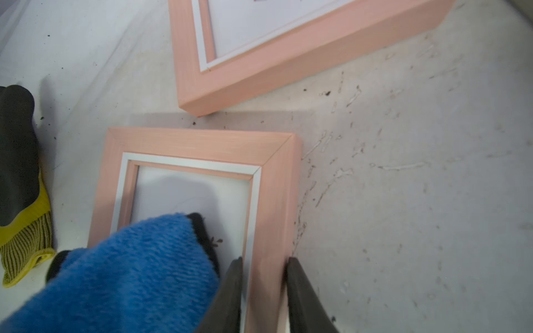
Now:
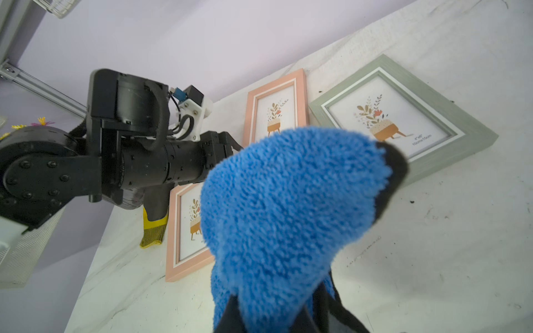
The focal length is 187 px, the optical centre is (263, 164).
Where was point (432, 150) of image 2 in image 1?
out of view
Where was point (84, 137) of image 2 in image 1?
moved
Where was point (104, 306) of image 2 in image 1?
out of view
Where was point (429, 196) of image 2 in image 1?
out of view
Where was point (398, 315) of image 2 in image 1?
out of view
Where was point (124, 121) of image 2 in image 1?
moved
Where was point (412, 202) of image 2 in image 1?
out of view
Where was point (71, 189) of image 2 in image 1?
moved
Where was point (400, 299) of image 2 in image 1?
out of view
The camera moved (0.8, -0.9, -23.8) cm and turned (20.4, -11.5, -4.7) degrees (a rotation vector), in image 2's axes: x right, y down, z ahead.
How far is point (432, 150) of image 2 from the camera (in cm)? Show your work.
Same point in image 1: out of view, so can't triangulate
Estimated depth ≈ 24.4 cm
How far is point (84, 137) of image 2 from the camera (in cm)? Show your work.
Same point in image 1: it moved, so can't triangulate
Estimated depth ≈ 19.9 cm
